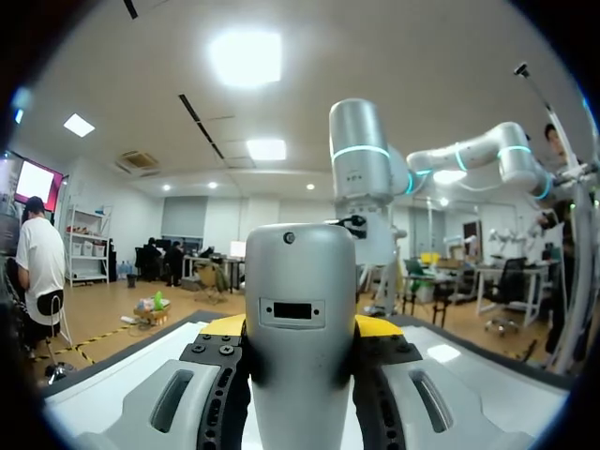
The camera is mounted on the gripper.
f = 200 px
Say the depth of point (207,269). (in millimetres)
The camera is 3157 millimetres from point (207,269).

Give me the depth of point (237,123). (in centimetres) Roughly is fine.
Point (237,123) sits about 228 centimetres away.

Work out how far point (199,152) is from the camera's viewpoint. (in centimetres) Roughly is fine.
It's 292 centimetres away.

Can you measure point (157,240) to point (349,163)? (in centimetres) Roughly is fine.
Straight line: 590 centimetres.

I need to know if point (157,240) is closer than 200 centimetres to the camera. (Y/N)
N.

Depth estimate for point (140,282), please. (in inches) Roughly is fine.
About 135 inches.

